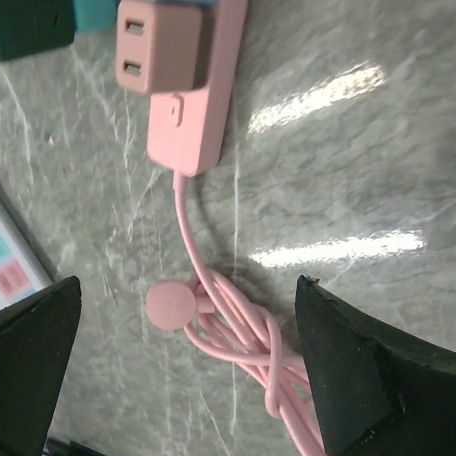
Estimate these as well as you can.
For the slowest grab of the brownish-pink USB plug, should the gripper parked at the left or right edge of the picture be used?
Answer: right
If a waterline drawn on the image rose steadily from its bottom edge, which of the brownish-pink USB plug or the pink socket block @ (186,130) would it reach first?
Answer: the pink socket block
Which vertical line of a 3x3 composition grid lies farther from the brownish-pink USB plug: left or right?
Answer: right
